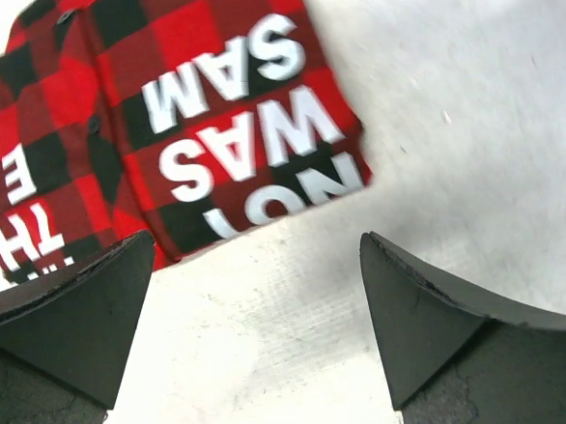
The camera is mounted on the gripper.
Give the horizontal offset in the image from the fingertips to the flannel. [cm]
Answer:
6.4 to the left
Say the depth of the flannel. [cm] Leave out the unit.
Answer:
23.4
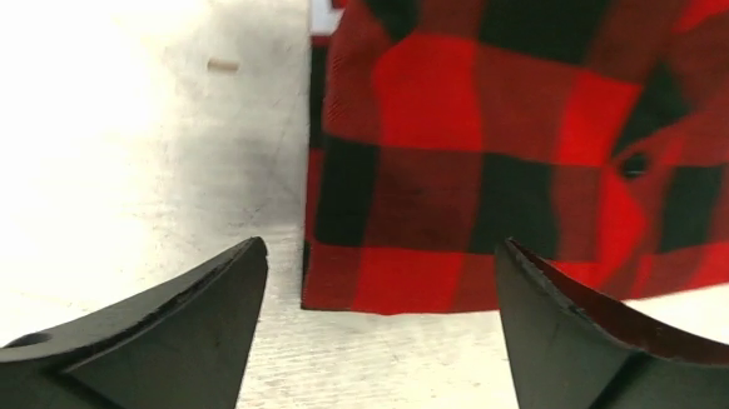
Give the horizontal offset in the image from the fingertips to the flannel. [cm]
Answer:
6.3 to the right
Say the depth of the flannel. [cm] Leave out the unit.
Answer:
18.3
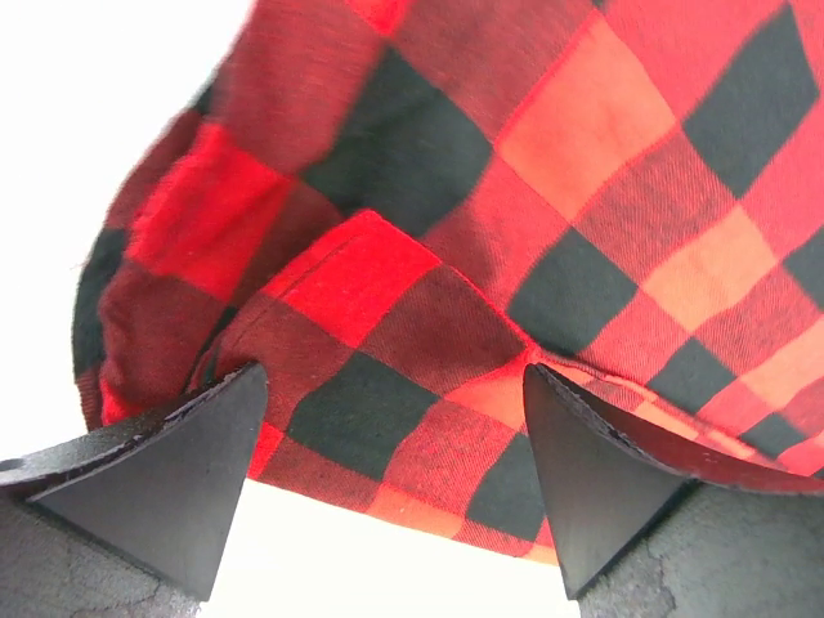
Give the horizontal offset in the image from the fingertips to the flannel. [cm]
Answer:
0.6 to the right
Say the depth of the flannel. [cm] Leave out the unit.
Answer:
13.1
